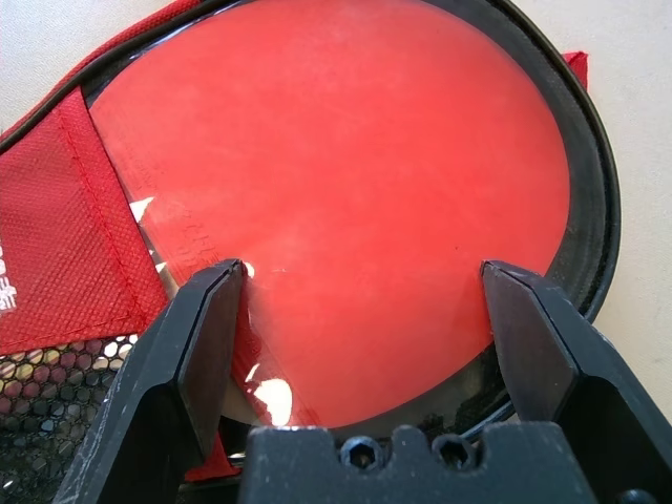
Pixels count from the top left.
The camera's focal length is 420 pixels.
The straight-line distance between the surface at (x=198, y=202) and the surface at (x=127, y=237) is 22 millimetres.
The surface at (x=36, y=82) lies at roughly 138 millimetres from the camera.
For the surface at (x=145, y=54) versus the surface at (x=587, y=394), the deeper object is the surface at (x=145, y=54).
